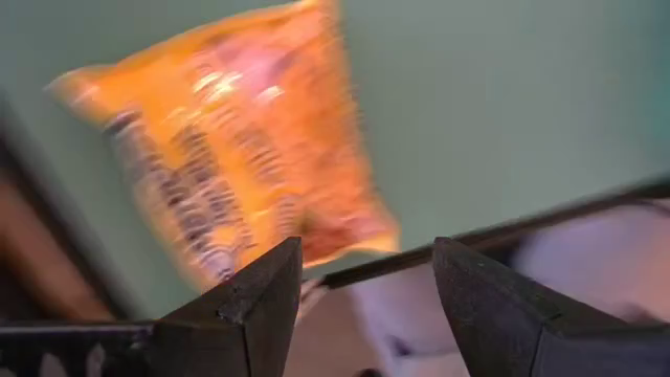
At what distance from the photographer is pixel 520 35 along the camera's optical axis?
0.618ft

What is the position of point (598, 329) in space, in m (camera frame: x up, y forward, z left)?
(-0.020, 0.048, -0.037)

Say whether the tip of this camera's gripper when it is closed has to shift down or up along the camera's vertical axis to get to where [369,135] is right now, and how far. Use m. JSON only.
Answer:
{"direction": "up", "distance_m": 0.052}

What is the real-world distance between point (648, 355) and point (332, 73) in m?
0.162

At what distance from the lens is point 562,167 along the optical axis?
0.240m

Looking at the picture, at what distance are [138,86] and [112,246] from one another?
0.106 m

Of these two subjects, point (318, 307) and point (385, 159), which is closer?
point (385, 159)

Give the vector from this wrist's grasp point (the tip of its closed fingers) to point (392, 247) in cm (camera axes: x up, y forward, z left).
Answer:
(-2.0, 12.9, -2.8)

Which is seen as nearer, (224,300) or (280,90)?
(224,300)

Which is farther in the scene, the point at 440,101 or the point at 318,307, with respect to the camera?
the point at 318,307

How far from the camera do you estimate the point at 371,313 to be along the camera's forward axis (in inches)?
10.85

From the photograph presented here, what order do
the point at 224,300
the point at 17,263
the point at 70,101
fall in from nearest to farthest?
the point at 224,300 → the point at 70,101 → the point at 17,263

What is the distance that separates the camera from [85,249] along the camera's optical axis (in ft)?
0.668

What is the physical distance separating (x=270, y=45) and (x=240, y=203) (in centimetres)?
8.6

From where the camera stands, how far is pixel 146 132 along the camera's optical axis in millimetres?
167

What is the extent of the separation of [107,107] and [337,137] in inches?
4.52

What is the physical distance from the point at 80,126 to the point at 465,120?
0.702ft

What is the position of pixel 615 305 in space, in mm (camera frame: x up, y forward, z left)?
(-112, 331, -273)

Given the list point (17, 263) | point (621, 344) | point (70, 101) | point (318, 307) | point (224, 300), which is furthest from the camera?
point (318, 307)

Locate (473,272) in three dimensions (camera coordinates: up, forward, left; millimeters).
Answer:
(-19, 79, -32)

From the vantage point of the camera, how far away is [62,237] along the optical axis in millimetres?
197

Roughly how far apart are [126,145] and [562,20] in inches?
9.71

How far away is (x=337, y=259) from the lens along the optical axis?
241mm

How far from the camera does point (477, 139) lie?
8.46 inches

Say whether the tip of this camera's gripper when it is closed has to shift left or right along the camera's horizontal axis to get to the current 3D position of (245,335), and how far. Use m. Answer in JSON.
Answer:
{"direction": "left", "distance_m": 0.026}

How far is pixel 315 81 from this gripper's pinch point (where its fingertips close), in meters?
0.100

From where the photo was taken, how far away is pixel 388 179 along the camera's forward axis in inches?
8.67
